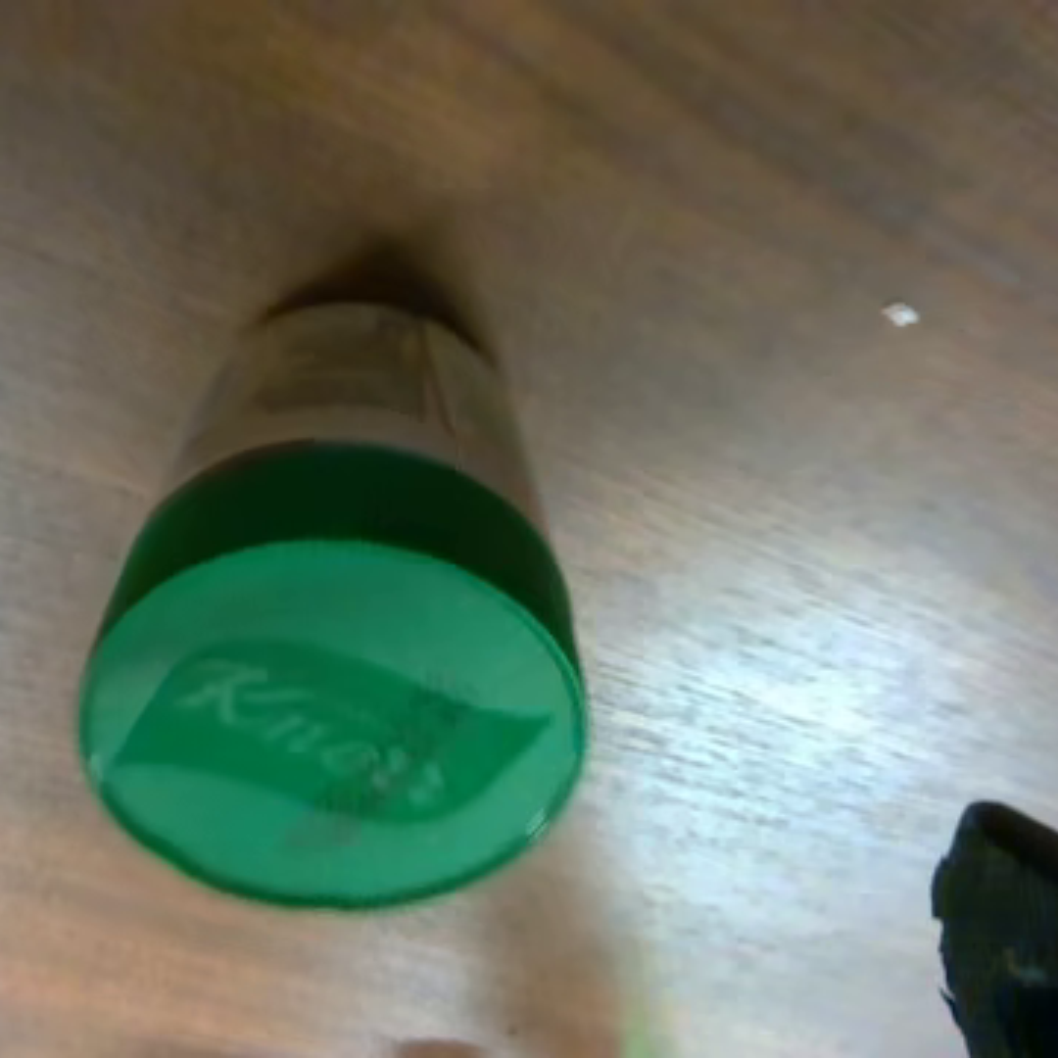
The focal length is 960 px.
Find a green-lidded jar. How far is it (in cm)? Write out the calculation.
Pixel: (333, 733)
Endpoints: (151, 518), (585, 735)
Apparent size = sqrt((585 - 151)**2 + (735 - 518)**2) = 485 px
Real size ~ 6.1 cm
Distance from the camera = focal length * real size / apparent size = 960 * 6.1 / 485 = 12.1 cm
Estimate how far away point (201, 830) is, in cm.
12.8
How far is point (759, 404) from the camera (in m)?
0.191
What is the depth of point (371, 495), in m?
0.113
